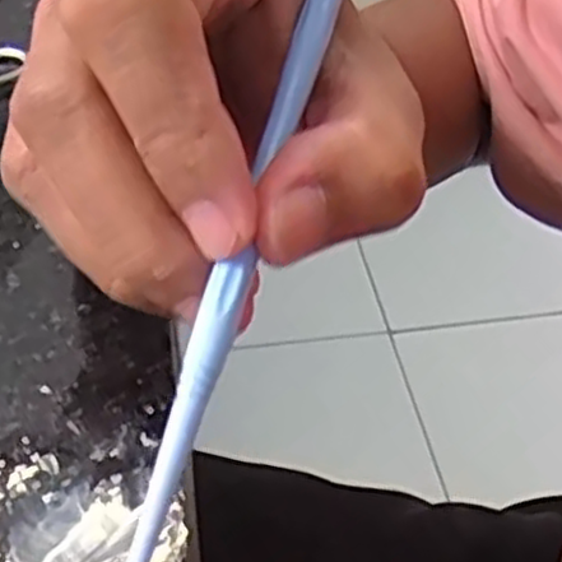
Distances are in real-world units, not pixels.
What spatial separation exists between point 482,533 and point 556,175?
0.638ft

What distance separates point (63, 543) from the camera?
0.15 m

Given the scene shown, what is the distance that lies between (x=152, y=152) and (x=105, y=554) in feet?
0.22

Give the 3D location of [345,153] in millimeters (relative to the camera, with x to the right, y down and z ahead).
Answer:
(11, -22, 155)

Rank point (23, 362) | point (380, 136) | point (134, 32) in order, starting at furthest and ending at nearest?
point (23, 362)
point (380, 136)
point (134, 32)

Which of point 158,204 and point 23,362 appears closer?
point 158,204

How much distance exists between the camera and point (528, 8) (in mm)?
361

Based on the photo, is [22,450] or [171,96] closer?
[171,96]

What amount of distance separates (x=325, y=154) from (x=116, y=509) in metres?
0.07

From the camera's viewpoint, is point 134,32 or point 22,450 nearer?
point 134,32

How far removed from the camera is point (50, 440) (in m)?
0.17

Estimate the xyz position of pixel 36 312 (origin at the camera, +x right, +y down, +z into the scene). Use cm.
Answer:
(-5.2, 0.7, 19.3)

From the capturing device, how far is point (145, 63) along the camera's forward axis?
13.8 cm

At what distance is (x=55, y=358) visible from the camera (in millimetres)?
182

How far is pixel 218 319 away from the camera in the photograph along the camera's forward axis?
14.7 cm

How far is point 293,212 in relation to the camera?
15.1cm

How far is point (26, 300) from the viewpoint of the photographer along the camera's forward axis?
7.71 inches

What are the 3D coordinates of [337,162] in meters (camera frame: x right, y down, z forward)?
(0.009, -0.020, 0.154)

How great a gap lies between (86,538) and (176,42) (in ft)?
0.27

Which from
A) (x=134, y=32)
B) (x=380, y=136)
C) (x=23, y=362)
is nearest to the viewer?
(x=134, y=32)

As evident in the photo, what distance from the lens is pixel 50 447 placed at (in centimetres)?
16.5
